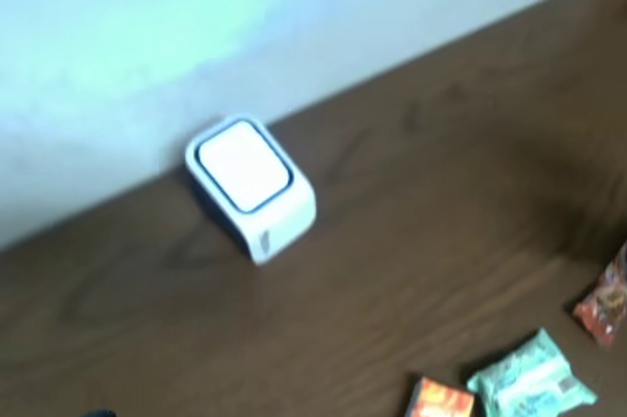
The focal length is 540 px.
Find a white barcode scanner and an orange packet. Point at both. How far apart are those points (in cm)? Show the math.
White barcode scanner: pixel (258, 197), depth: about 52.5 cm
Orange packet: pixel (442, 404), depth: about 48.8 cm
Offset in the image plane: about 25.9 cm
Depth offset = 52.5 - 48.8 = 3.7 cm
Straight-line distance = sqrt(offset in the image plane^2 + depth offset^2) = sqrt(25.9^2 + 3.7^2) = 26.2 cm
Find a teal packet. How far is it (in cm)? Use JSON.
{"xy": [526, 388], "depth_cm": 51.6}
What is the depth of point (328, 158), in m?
0.645
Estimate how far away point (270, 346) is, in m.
0.522
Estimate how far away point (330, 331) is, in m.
0.539
